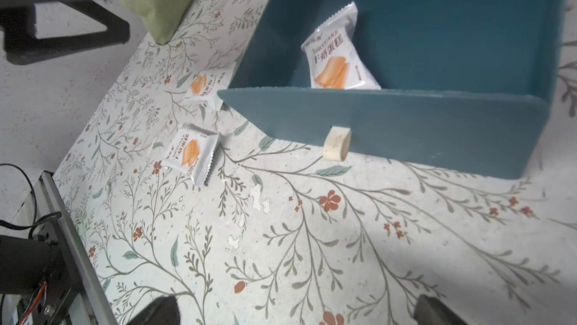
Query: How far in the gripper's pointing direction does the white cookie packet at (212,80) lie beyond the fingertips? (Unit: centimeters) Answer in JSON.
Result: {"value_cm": 26}
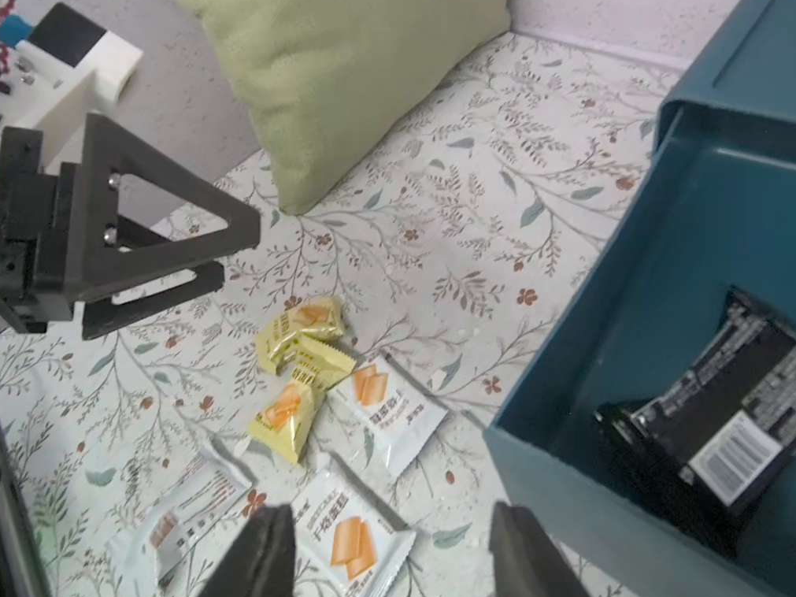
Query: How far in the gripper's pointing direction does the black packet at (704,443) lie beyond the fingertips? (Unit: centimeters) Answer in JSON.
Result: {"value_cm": 6}
